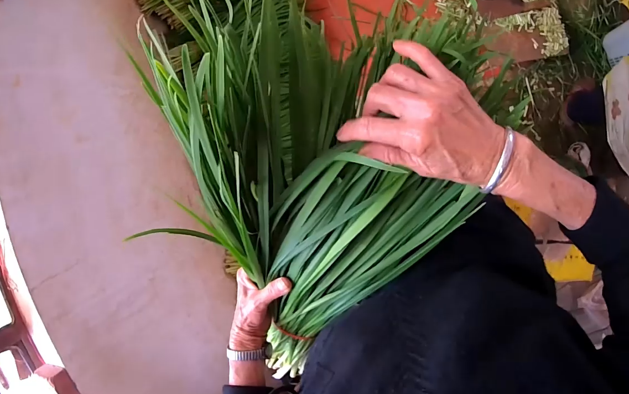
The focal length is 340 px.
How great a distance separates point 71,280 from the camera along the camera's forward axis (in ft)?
2.041

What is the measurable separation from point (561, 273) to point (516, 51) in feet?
2.551

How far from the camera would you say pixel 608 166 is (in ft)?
3.263

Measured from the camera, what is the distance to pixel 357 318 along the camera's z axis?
293 millimetres

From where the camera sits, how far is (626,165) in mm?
751

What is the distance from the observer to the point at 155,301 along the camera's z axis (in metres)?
0.876

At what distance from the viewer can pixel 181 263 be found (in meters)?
1.036

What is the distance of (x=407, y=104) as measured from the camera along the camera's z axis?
248 mm

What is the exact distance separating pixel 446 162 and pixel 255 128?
0.157m

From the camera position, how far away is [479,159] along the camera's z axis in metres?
0.243

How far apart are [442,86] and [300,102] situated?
121 millimetres

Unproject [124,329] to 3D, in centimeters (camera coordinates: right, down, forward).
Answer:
(-48.9, 33.9, 72.5)

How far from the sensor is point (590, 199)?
0.757ft

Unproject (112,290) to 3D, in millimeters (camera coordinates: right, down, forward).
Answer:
(-509, 234, 724)

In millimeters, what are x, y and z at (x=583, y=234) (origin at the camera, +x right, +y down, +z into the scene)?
(254, 34, 245)
